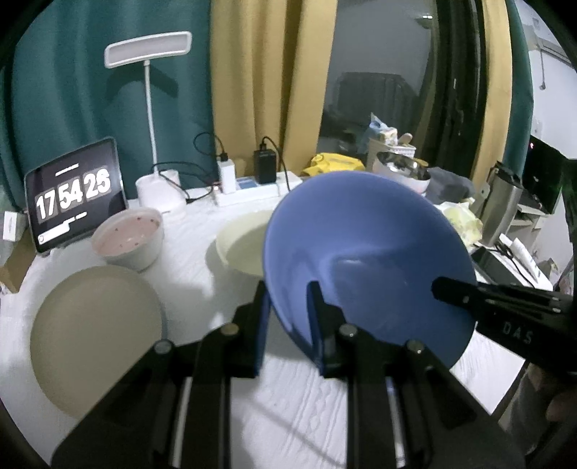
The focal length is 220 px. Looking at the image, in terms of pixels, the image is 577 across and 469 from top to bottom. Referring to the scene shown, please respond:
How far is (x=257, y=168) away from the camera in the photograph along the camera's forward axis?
437mm

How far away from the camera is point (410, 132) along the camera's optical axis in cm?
108.1

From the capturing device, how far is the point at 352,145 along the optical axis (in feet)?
2.696

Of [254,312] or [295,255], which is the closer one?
[254,312]

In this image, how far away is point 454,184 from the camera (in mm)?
412

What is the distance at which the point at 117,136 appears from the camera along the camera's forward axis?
0.320 m

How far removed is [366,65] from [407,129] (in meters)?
0.483

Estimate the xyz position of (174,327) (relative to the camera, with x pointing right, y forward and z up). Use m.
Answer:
(-0.123, 0.204, -0.104)

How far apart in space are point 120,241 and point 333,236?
321 mm

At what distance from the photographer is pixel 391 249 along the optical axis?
0.645 feet

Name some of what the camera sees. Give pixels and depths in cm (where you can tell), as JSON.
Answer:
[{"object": "flat beige plate", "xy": [96, 336]}, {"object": "cream bowl", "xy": [242, 249], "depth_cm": 27.2}, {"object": "pink speckled bowl", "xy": [128, 240], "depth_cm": 29.2}]

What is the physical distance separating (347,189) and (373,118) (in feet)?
1.431

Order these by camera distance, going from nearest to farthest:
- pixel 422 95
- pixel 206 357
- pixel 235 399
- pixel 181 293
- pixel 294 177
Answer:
pixel 206 357, pixel 235 399, pixel 181 293, pixel 294 177, pixel 422 95

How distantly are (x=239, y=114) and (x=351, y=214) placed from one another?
327 millimetres

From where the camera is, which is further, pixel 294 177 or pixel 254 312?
pixel 294 177

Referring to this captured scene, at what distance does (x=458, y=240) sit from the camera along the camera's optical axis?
0.481 ft

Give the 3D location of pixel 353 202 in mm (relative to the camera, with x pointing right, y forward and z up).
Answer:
(59, 190, 27)

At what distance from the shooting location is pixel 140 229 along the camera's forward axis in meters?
0.300
